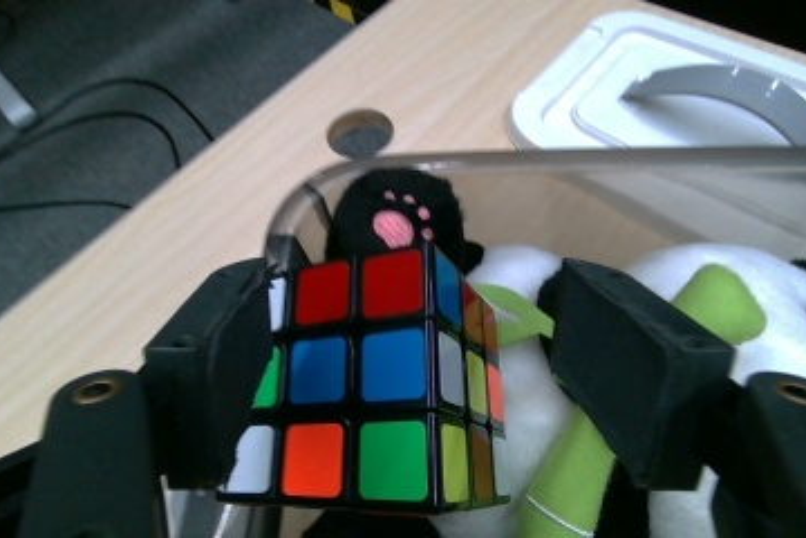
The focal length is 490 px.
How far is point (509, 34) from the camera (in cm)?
40.1
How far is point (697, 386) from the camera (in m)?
0.067
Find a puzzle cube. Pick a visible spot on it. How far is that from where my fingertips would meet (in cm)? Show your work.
Where the fingertips would meet: pixel (415, 301), depth ≈ 11.4 cm
Puzzle cube: pixel (377, 373), depth ≈ 9.5 cm
Forward = object depth - fingertip depth = 9.5 - 11.4 = -1.9 cm
Right of the fingertips ≈ -0.9 cm
Down from the fingertips ≈ 1.3 cm
Straight-line distance = sqrt(forward^2 + right^2 + down^2) = sqrt((-1.9)^2 + (-0.9)^2 + 1.3^2) = 2.5 cm
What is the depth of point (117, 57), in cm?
149.6
